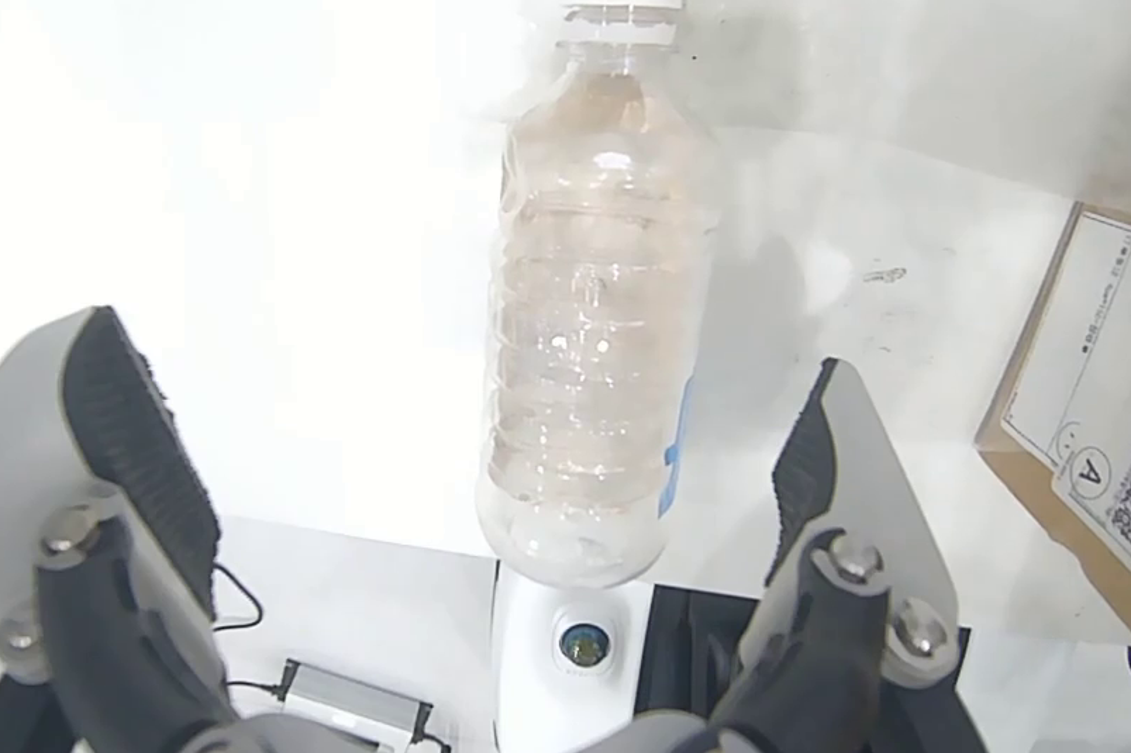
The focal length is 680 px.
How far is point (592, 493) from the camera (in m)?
0.197
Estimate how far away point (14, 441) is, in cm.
8.8
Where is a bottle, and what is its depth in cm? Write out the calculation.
Position in the image: (609, 183)
Endpoints: (496, 262), (706, 283)
Span in the image = √((706 − 496)² + (283 − 262)²) = 211 px
Physical span ≈ 5.8 cm
Distance = focal length × physical span ÷ span in the image = 680 × 5.8 ÷ 211 = 18.7 cm
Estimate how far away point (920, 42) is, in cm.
19.0
